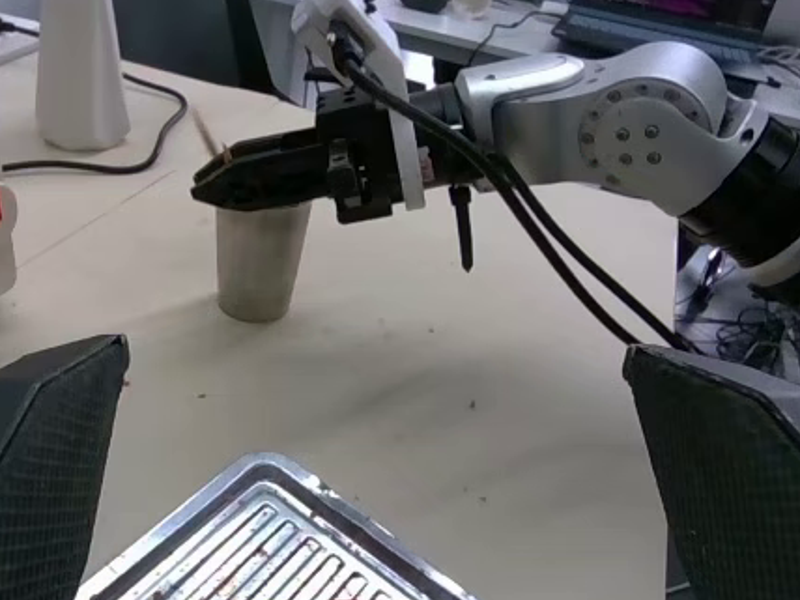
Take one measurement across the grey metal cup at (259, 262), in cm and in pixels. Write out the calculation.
True size ~ 4.7 cm
Edge pixels: (217, 262), (298, 262)
Size in pixels = 298 - 217 = 81 px
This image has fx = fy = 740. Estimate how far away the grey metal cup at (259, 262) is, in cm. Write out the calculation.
Distance = focal length * true size / size in pixels = 740 * 4.7 / 81 = 42.9 cm
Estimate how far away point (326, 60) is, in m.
0.34
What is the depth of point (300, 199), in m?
0.38
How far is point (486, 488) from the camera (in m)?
0.36
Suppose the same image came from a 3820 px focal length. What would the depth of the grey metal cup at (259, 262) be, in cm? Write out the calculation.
Distance = focal length * true size / size in pixels = 3820 * 4.7 / 81 = 221.7 cm
